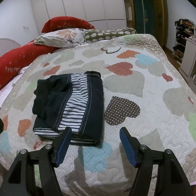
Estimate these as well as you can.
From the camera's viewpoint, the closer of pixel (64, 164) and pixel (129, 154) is pixel (129, 154).
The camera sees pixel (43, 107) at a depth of 154 millimetres.
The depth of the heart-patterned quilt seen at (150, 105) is 183 millimetres.
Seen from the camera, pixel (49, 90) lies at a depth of 190 millimetres.
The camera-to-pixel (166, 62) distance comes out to 310 millimetres.
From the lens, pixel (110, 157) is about 125 millimetres away.
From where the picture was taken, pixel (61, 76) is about 205 millimetres away.
